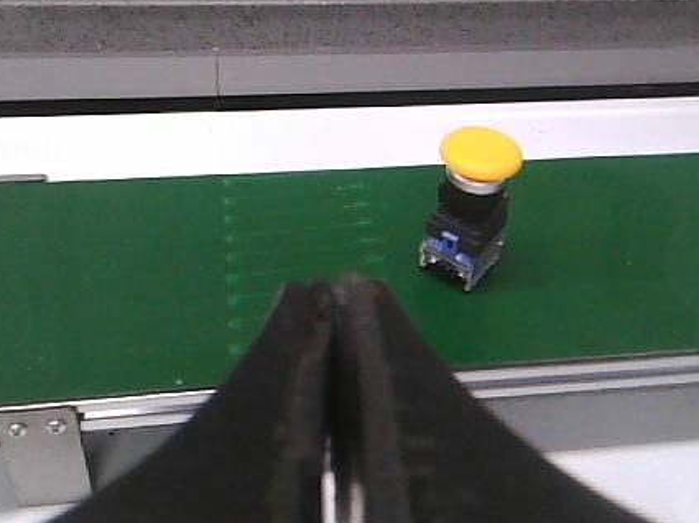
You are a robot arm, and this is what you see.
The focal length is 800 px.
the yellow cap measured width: 35 mm.
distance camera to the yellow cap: 359 mm.
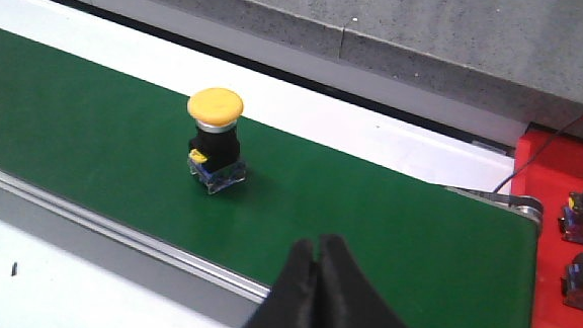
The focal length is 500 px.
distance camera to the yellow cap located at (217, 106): 341 mm.
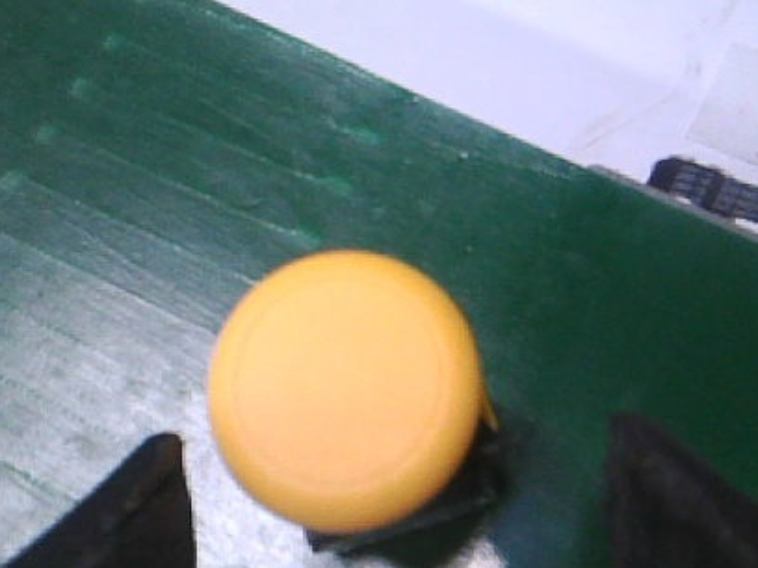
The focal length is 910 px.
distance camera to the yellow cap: 121 mm.
